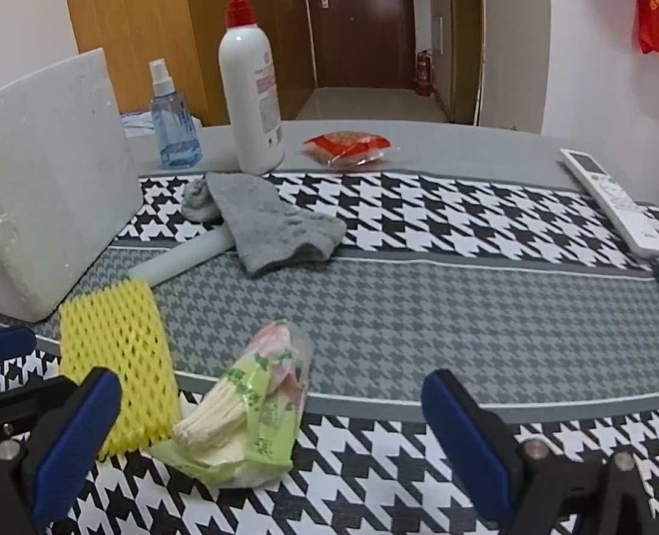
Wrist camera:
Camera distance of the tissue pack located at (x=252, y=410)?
roughly 130mm

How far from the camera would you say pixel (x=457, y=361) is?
roughly 184mm

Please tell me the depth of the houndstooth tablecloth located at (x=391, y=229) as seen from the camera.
roughly 274mm

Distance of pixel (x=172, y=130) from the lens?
roughly 358mm

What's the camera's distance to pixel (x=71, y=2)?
roughly 977mm

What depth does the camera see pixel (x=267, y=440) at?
roughly 133mm

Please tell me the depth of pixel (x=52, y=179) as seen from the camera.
roughly 199mm

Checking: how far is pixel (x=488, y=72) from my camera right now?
roughly 1594mm

